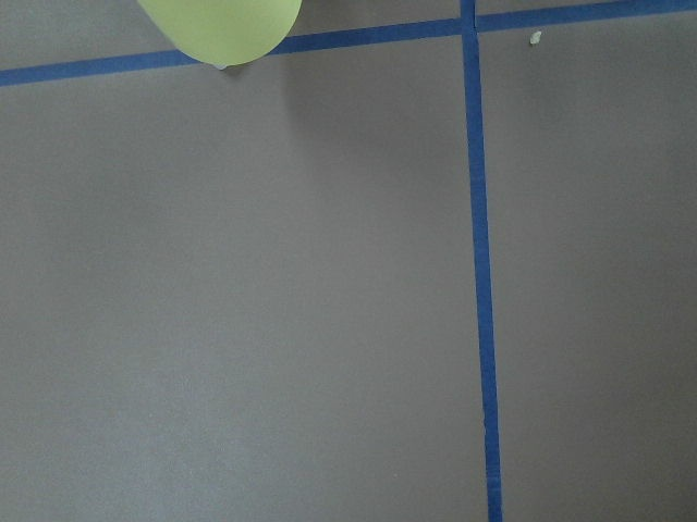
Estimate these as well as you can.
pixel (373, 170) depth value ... 13in
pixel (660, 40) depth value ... 12in
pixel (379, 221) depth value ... 13in
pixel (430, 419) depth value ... 14in
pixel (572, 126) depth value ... 12in
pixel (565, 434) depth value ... 13in
